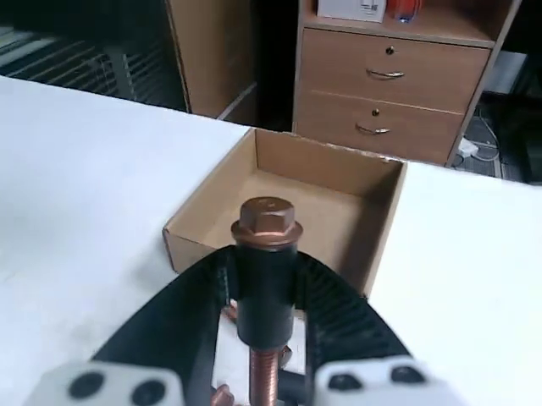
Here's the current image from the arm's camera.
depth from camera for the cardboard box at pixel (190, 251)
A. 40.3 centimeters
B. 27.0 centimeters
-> B
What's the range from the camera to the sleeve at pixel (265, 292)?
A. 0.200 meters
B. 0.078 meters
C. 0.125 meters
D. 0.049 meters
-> C
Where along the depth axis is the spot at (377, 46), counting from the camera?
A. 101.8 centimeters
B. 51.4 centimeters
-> A
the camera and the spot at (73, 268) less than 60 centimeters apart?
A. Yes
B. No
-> A
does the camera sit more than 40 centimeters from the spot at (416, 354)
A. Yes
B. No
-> B
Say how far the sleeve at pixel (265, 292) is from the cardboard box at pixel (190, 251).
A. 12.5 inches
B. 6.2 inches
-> B
